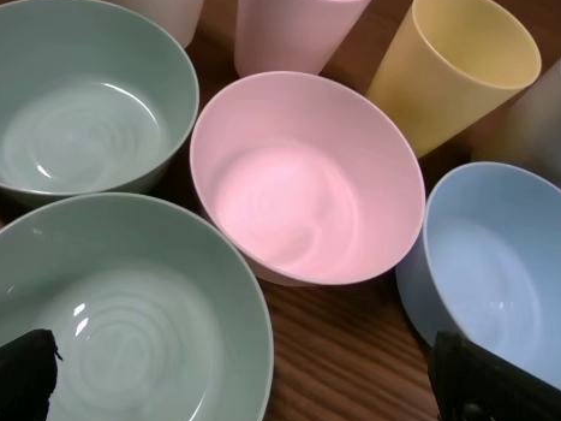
* **estimated depth of pixel column 37, row 170 (inches):** 7.8
* **pixel column 340, row 286 range from camera (inches):** 8.7
* **pixel column 305, row 177 observed depth (inches):** 9.7
